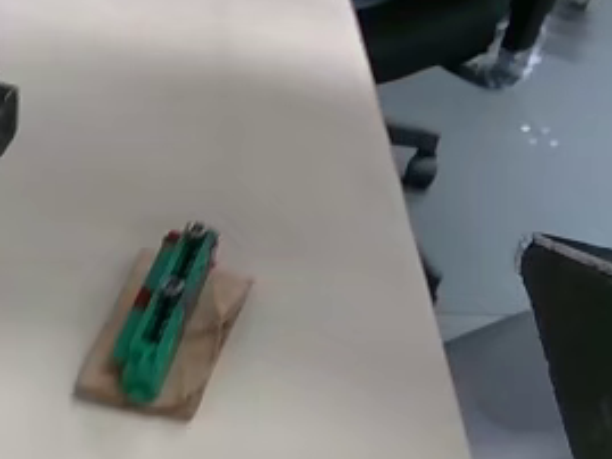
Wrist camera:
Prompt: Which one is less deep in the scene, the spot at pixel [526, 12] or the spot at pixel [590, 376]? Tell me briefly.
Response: The spot at pixel [590, 376] is the nearer one.

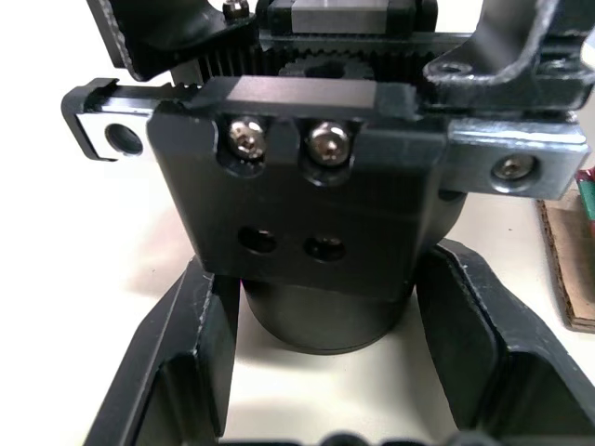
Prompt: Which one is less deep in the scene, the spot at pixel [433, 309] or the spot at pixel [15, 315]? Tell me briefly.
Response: The spot at pixel [433, 309] is the nearer one.

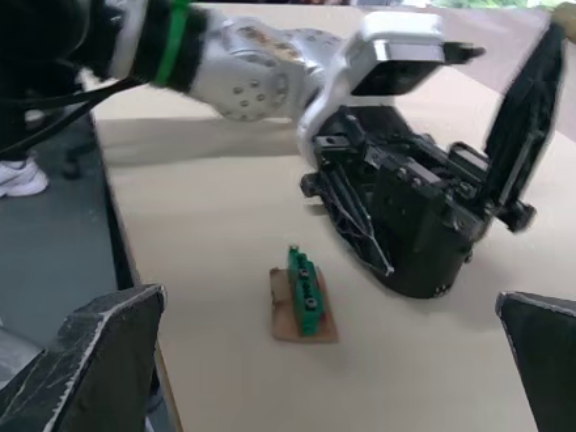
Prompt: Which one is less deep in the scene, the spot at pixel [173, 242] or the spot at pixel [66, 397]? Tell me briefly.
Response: The spot at pixel [66, 397] is the nearer one.

